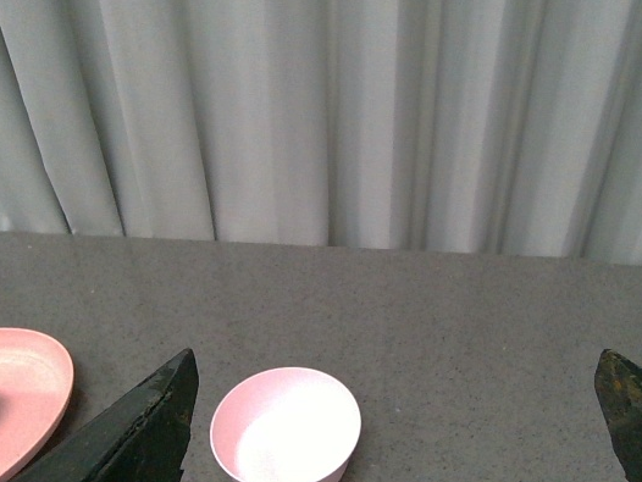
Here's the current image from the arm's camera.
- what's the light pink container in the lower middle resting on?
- It's resting on the dark grey speckled surface.
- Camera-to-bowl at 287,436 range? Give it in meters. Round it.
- 0.44 meters.
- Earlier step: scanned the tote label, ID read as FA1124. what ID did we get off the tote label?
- The tote label ID was FA1124.
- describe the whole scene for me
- A dark grey speckled surface sits in front of pale pleated curtains. A light pink bowl or cup is near the bottom centre, and a salmon-pink round dish is partly cut off at the left edge. Black gripper fingers show at the lower left and right.
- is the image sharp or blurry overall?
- Mostly sharp
